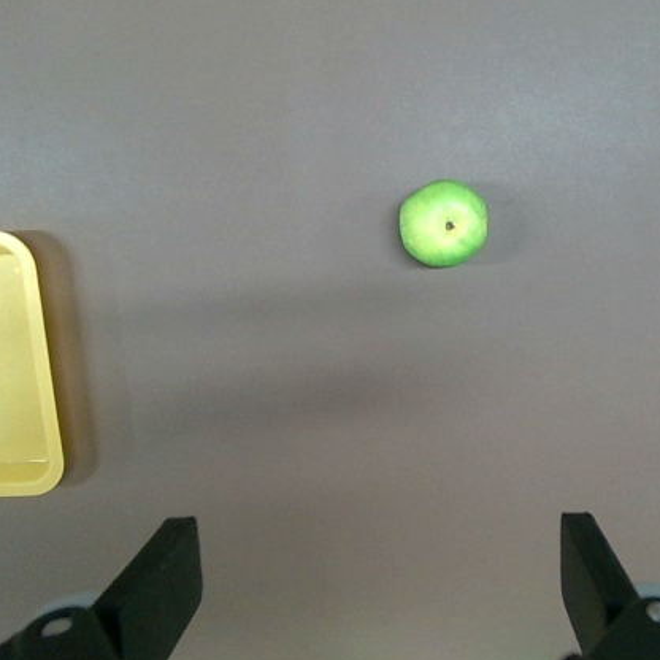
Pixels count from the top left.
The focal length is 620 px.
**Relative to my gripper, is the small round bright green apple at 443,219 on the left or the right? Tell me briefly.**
Looks like right.

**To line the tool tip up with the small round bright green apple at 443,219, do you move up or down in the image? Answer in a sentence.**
Go up.

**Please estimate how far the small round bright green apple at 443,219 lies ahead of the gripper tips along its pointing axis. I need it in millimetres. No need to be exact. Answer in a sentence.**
I'd say 366 mm.

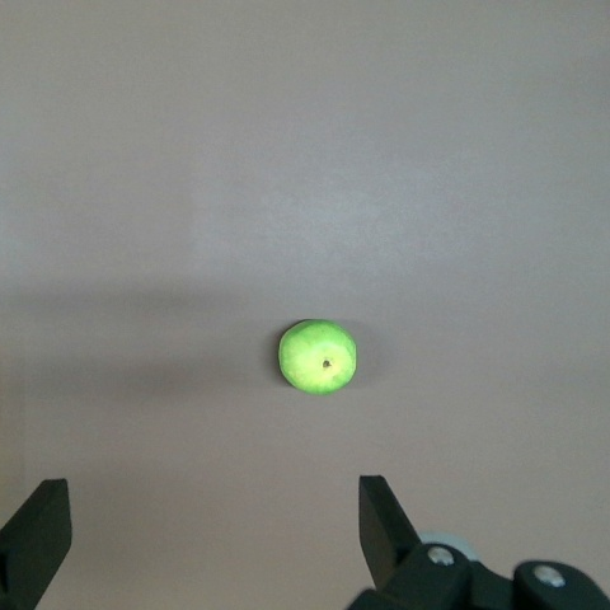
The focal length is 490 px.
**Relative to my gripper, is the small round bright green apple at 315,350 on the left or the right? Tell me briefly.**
Looks like right.

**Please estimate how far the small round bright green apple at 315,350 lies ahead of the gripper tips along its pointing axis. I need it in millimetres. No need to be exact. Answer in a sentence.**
I'd say 318 mm.

